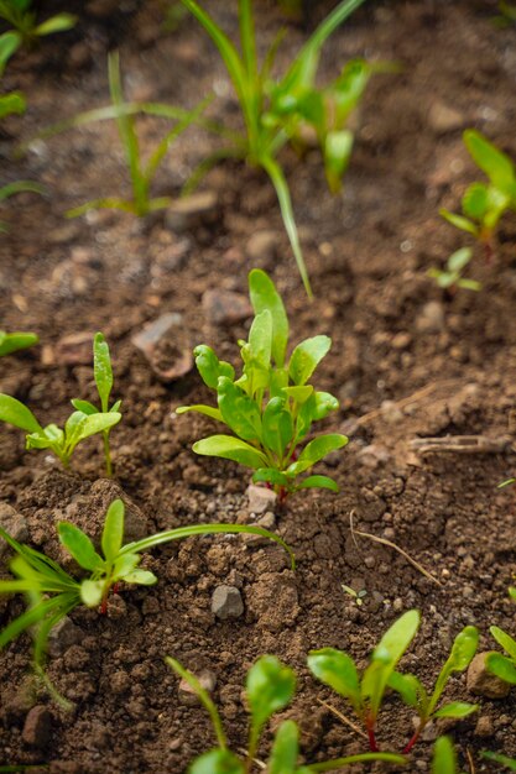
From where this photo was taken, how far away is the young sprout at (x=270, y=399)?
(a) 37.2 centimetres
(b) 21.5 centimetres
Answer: (a)
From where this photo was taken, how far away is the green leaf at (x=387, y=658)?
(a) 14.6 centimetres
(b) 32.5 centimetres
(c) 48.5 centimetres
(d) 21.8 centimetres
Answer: (b)
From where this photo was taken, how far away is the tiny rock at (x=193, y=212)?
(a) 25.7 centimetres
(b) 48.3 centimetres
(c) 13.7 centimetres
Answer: (b)
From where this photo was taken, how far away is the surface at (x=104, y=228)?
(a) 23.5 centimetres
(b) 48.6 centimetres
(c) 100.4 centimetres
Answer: (b)
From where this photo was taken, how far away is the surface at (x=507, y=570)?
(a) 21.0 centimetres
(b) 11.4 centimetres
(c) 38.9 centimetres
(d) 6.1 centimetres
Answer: (c)
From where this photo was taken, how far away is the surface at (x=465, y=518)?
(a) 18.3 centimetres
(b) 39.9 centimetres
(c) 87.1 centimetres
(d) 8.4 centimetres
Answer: (b)
